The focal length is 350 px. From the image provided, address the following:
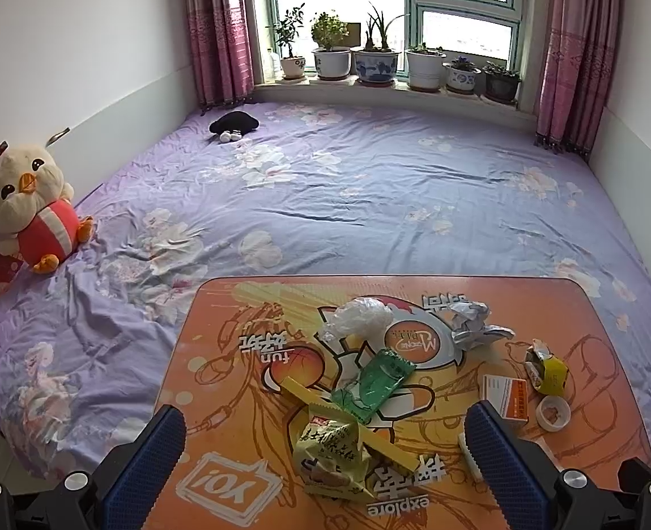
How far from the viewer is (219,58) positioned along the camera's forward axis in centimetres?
158.1

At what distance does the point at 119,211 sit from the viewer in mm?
1079

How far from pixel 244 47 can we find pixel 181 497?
1982 millimetres

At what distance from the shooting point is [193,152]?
57.82 inches

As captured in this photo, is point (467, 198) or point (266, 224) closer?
point (266, 224)

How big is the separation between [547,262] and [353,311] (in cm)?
78.2

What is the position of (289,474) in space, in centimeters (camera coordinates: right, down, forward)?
(-3.3, 18.5, 27.0)

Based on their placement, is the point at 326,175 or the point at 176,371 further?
the point at 326,175

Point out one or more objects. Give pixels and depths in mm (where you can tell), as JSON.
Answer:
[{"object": "plush chick", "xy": [27, 207]}, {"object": "green wrapper", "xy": [373, 386], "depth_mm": 328}, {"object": "purple flowered bed", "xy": [384, 196], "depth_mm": 1101}, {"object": "white plastic wad", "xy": [357, 318], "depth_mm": 358}, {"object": "yellow-green snack bag", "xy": [330, 461], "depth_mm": 249}]

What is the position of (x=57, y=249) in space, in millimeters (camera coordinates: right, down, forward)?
(-844, -78, 863)

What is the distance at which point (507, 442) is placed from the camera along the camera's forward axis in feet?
0.262

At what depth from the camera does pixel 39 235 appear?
81.1 cm

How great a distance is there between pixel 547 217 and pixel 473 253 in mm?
410

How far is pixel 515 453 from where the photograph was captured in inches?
2.94

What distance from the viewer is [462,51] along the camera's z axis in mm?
1476

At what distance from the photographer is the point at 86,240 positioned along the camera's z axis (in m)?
0.967

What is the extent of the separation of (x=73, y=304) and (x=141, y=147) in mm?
996

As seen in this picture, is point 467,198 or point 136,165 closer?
point 467,198
